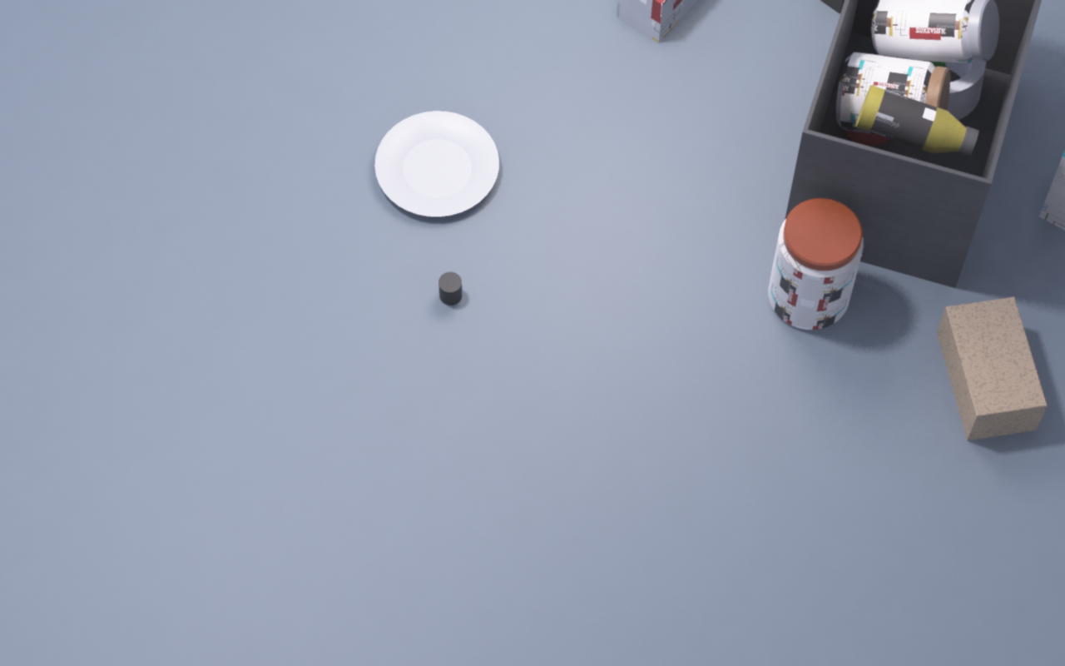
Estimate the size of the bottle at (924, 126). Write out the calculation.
Real size ≈ 12.5 cm
Edge pixels: (862, 105), (974, 144)
Size in the image = √((974 - 862)² + (144 - 105)²) = 119 px
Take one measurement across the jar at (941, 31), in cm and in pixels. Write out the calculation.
Real size ≈ 13.6 cm
Edge pixels: (872, 31), (998, 31)
Size in the image = 998 - 872 = 126 px
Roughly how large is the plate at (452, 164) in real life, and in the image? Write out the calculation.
Real size ≈ 13.9 cm
Edge pixels: (375, 164), (498, 164)
Size in the image = 498 - 375 = 123 px
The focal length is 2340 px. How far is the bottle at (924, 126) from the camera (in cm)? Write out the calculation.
Distance from the camera = focal length · real size / size in the image = 2340 · 12.5 / 119 = 245.8 cm
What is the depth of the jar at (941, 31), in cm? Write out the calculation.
Distance from the camera = focal length · real size / size in the image = 2340 · 13.6 / 126 = 252.6 cm
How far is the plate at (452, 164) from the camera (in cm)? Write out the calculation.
Distance from the camera = focal length · real size / size in the image = 2340 · 13.9 / 123 = 264.4 cm
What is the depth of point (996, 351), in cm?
248.7
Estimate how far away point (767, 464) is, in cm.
249.0
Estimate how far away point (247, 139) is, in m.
2.677
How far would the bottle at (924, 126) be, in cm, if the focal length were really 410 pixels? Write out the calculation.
Distance from the camera = focal length · real size / size in the image = 410 · 12.5 / 119 = 43.1 cm
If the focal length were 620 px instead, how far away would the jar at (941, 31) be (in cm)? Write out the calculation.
Distance from the camera = focal length · real size / size in the image = 620 · 13.6 / 126 = 66.9 cm
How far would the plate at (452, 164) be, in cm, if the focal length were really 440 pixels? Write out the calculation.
Distance from the camera = focal length · real size / size in the image = 440 · 13.9 / 123 = 49.7 cm
